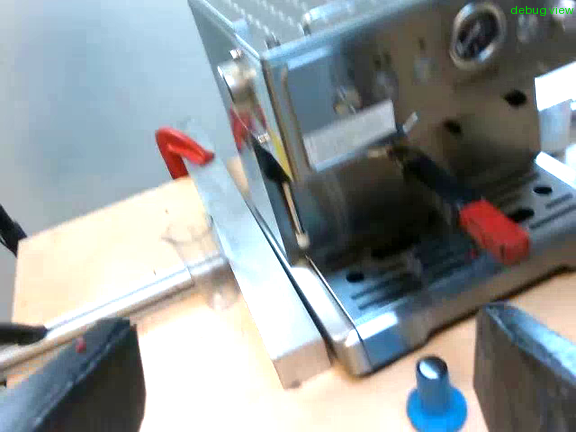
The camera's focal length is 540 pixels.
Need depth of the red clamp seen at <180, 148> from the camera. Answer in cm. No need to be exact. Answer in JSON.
{"value_cm": 81}
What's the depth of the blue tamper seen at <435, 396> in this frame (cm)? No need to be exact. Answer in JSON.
{"value_cm": 44}
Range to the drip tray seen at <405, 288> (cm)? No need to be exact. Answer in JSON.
{"value_cm": 52}
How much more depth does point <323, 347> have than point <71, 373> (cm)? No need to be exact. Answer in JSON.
{"value_cm": 42}
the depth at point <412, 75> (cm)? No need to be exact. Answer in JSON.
{"value_cm": 38}
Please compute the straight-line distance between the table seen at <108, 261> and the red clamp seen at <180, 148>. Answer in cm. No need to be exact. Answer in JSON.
{"value_cm": 20}
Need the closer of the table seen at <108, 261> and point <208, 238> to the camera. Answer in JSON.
{"value": "point <208, 238>"}
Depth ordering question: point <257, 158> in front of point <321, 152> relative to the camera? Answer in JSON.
{"value": false}
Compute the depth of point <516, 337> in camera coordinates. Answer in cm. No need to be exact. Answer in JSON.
{"value_cm": 10}
